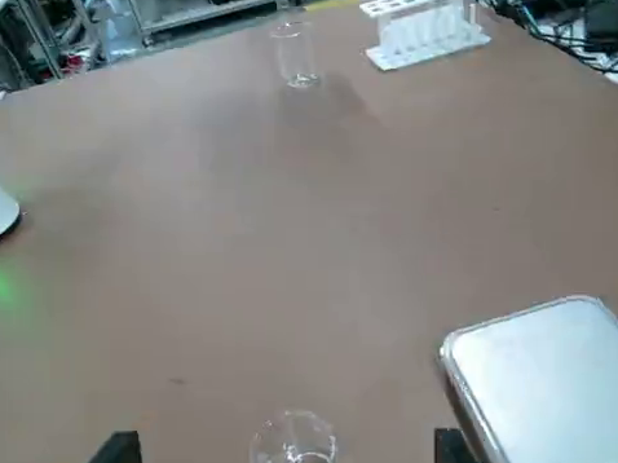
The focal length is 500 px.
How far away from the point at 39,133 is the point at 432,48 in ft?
2.650

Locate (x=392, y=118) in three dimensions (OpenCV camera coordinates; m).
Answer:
(0.134, -0.181, 0.809)

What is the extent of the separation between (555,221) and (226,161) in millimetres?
488

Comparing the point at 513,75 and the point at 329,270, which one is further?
the point at 513,75

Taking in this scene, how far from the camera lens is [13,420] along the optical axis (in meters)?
0.484

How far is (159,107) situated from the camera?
1.030m

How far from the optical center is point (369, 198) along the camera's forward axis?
2.157 feet

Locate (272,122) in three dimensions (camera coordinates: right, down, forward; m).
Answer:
(-0.063, -0.189, 0.881)

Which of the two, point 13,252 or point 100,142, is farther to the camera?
point 100,142

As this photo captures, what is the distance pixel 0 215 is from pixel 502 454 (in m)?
0.725

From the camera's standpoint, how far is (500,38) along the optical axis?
3.201ft

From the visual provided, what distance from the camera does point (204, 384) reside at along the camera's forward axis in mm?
475

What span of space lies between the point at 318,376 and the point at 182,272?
0.785ft

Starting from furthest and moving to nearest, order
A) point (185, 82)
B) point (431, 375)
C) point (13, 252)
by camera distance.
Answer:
point (185, 82) → point (13, 252) → point (431, 375)

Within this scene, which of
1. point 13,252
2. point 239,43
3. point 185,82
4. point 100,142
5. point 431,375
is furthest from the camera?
point 239,43

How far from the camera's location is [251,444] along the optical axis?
41.8 centimetres

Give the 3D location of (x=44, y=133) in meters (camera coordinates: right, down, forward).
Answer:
(-0.542, -0.199, 1.044)

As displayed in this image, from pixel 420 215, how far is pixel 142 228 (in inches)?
14.96

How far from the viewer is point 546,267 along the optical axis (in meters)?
0.507

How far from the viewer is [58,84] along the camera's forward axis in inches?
50.42

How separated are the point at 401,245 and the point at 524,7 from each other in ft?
2.296

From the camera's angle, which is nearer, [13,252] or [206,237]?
[206,237]

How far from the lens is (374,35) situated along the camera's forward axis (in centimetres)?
111.2
